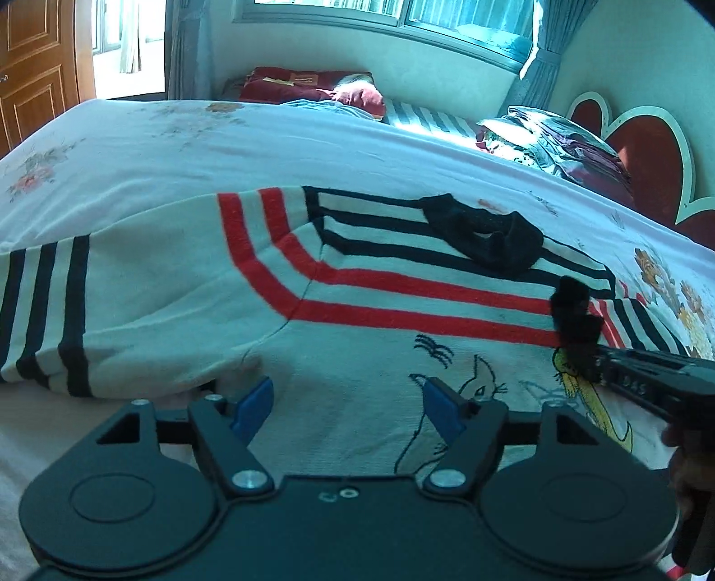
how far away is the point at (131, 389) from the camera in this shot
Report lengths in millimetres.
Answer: 159 mm from the camera.
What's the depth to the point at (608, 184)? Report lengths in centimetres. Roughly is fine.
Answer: 91 cm or so.
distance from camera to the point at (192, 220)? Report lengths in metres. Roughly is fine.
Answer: The depth is 0.25 m.
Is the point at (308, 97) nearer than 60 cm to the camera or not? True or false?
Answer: False.
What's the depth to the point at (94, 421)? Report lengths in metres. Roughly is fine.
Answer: About 0.14 m.
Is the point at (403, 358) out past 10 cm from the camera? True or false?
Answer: True.
